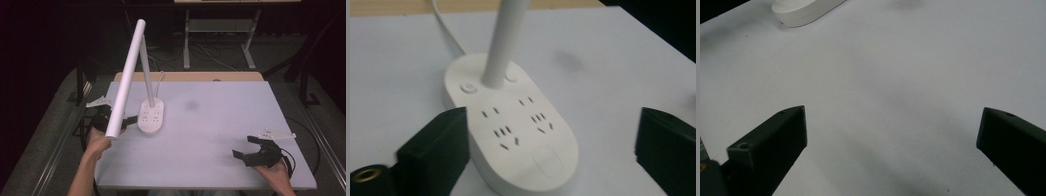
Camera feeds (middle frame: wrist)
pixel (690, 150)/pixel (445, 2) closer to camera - Pixel (690, 150).
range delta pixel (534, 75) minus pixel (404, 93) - 3.3 inches.
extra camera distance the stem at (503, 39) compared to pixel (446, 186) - 4.7 inches.
